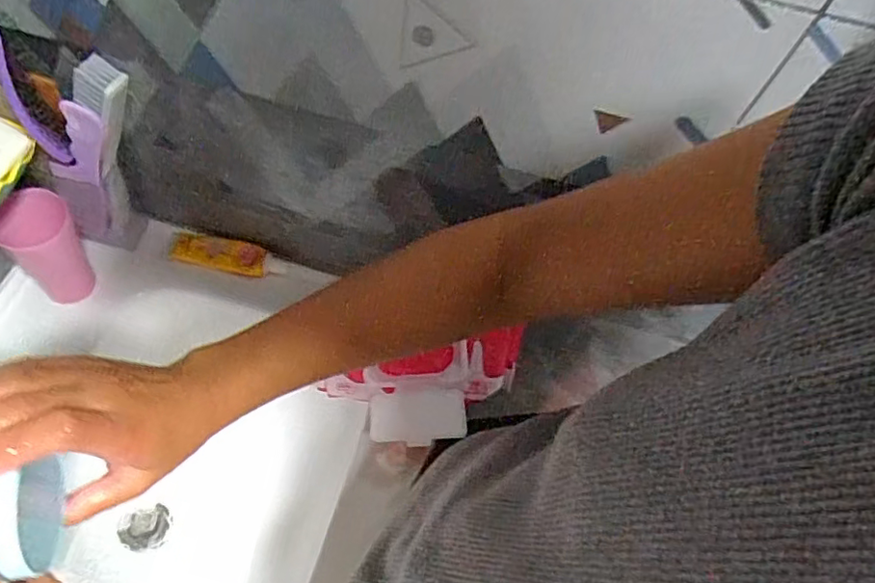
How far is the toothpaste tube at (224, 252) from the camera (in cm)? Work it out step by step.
Edges: (169, 247), (267, 263)
Real size: about 10.8 cm
Size in pixels = sqrt((267 - 169)^2 + (263 - 247)^2) = 99 px
Focal length: about 600 px
Depth = focal length * real size / size in pixels = 600 * 10.8 / 99 = 65.5 cm
